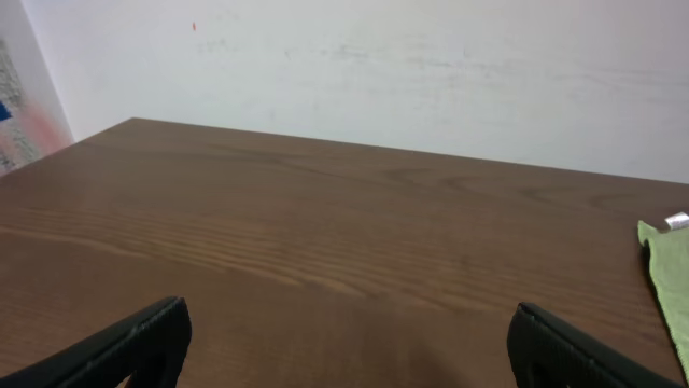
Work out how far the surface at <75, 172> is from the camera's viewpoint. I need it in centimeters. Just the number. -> 51.2
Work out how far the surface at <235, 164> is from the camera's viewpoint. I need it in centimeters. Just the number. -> 55.3
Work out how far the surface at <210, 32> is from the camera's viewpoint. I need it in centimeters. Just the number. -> 65.1
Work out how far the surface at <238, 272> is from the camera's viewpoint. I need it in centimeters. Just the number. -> 34.5
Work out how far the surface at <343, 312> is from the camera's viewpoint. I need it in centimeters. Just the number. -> 30.8
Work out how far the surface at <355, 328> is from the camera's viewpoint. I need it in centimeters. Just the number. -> 29.3
